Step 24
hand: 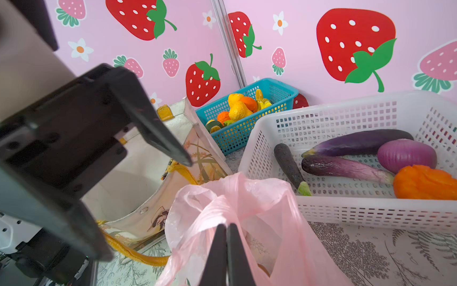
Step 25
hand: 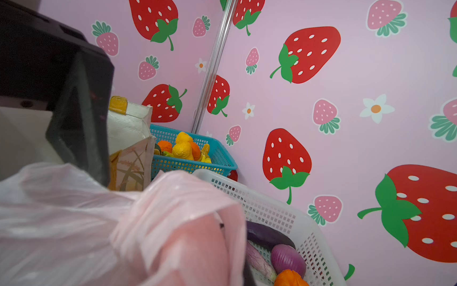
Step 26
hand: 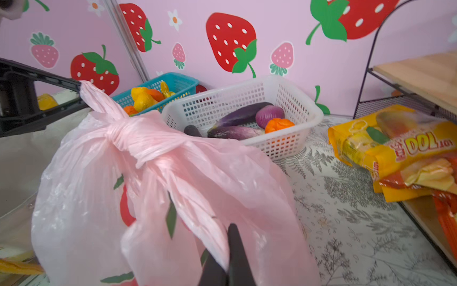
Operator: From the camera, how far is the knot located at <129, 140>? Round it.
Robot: 13 cm
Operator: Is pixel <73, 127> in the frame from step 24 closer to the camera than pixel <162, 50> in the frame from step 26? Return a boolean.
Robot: true
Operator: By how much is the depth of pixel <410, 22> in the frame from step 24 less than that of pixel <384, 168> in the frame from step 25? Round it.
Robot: 8 cm
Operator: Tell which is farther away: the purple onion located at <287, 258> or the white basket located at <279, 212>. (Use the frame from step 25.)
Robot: the white basket
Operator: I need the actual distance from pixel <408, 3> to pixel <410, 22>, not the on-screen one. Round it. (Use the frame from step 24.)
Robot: 3 cm
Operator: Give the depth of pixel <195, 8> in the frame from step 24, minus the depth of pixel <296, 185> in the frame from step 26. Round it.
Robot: 32 cm
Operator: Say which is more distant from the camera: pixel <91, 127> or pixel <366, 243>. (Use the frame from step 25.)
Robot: pixel <366, 243>
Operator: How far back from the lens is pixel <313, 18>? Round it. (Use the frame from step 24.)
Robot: 47 cm
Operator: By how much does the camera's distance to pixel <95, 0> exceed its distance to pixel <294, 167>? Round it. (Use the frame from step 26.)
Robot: 24 cm
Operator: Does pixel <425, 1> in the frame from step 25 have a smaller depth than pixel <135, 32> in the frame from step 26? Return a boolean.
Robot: true
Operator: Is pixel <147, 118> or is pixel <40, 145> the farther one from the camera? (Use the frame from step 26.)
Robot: pixel <40, 145>
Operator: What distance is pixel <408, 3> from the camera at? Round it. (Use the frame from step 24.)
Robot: 32 cm
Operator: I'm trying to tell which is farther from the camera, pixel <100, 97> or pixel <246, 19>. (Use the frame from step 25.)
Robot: pixel <246, 19>
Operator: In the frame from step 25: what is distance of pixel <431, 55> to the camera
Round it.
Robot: 36 cm
